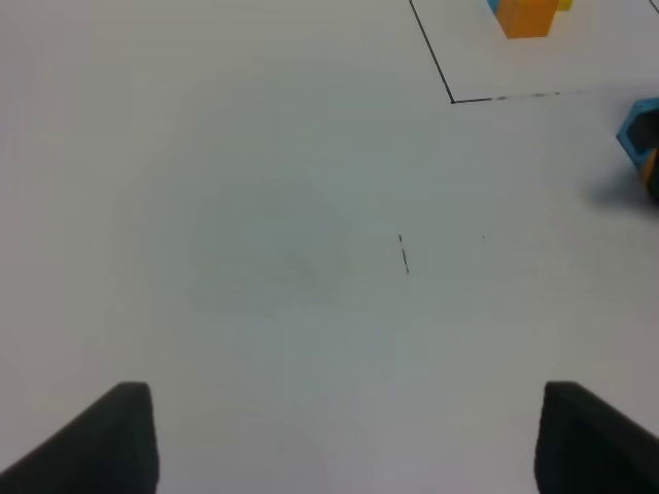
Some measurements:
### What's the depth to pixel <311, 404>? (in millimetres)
Its depth is about 371mm.

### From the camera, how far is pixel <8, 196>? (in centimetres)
Roughly 45.5cm from the viewpoint.

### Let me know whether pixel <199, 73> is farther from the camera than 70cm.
no

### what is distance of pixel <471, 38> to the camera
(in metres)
It's roughly 0.589m from the lens.

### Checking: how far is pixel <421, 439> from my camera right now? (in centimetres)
Estimated at 36.1cm.

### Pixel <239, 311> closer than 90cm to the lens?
yes

